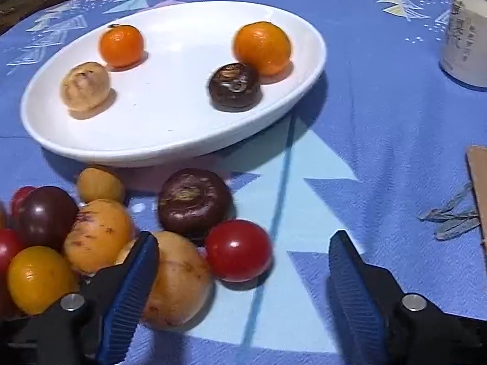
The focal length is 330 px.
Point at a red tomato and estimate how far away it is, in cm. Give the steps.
Position in the image: (238, 250)
Edge pixels: (204, 251), (272, 251)
Size in the image = 272 − 204 = 68 px
Actual size ≈ 3.0 cm
Depth = focal length × actual size ÷ size in the image = 330 × 3.0 ÷ 68 = 14.6 cm
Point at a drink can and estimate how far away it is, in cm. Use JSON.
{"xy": [477, 38], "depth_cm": 22.4}
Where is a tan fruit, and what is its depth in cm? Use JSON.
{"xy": [180, 285], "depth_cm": 12.3}
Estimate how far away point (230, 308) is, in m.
0.14
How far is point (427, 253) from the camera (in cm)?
14.7
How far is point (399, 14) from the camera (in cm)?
38.0
